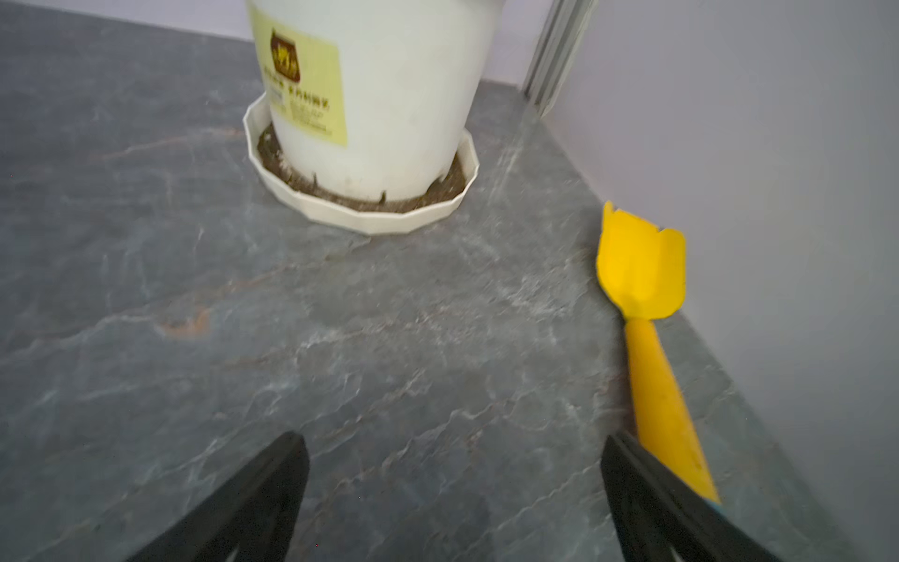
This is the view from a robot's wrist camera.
The Euclidean distance from the gripper fingertips to the yellow shovel at [642, 272] is 8.2in.
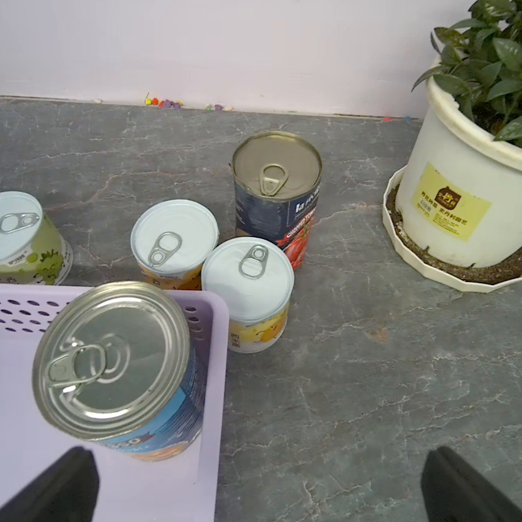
The Euclidean distance from the gripper fingertips to the blue silver-topped can at [118, 366] is 4.8in.
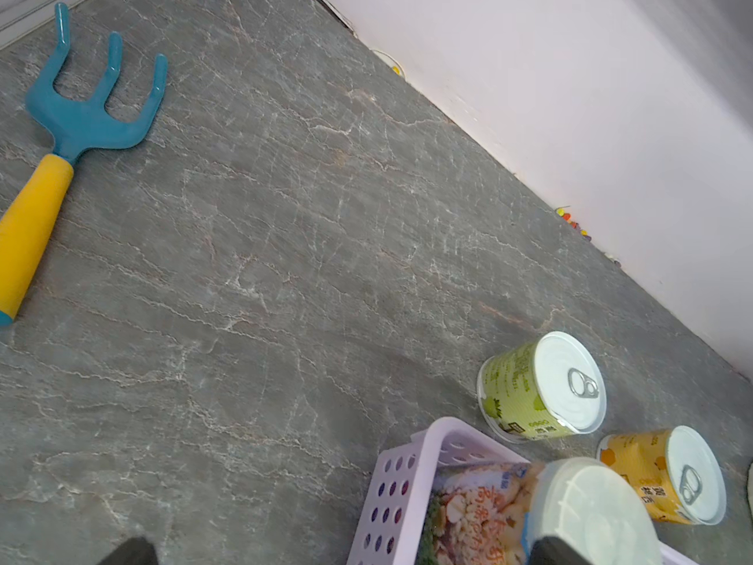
The Euclidean distance from the gripper fingertips to the blue rake at [47, 176] is 10.4in.
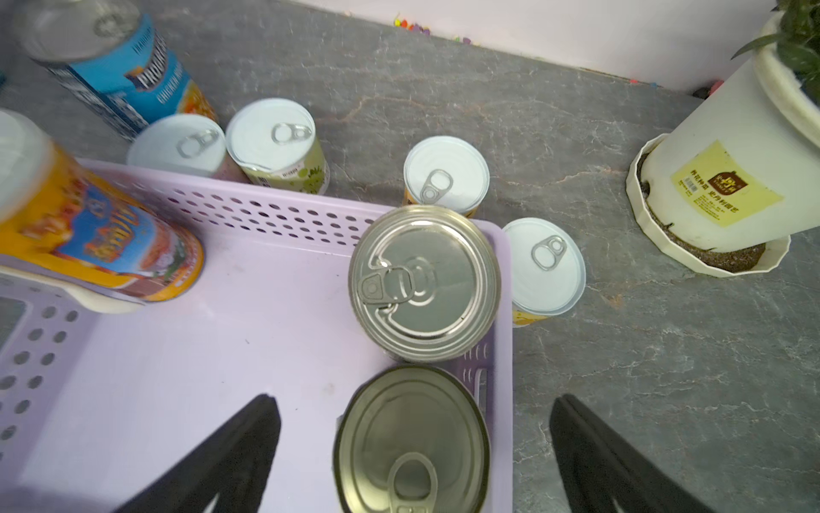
The Euclidean distance from the gripper fingertips to the silver can is 2.1in.
